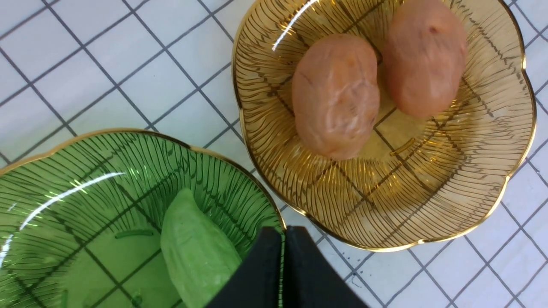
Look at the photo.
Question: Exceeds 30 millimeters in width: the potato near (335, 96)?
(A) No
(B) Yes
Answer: (B)

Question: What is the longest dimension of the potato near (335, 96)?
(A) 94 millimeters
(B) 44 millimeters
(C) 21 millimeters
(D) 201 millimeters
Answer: (A)

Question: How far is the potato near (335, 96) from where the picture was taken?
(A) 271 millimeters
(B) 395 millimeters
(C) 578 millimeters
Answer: (A)

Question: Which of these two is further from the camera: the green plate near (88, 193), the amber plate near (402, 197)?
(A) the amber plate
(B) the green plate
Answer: (A)

